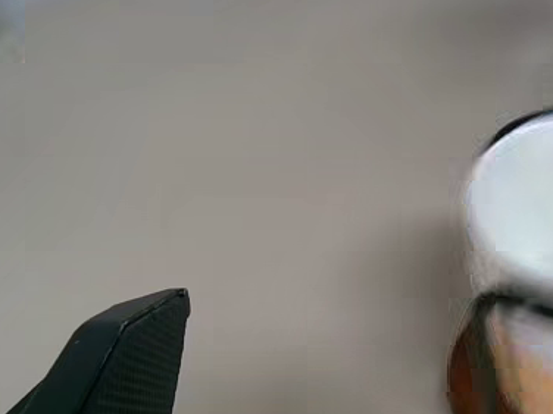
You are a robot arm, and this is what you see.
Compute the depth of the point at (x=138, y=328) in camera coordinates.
About 8.0 centimetres
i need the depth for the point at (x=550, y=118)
About 20.2 centimetres
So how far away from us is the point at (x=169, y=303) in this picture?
About 9.5 centimetres
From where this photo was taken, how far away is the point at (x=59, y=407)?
About 6.4 centimetres
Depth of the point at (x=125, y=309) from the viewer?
About 8.6 centimetres
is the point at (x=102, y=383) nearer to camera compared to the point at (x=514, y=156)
Yep
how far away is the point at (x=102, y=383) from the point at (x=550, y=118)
About 18.6 centimetres
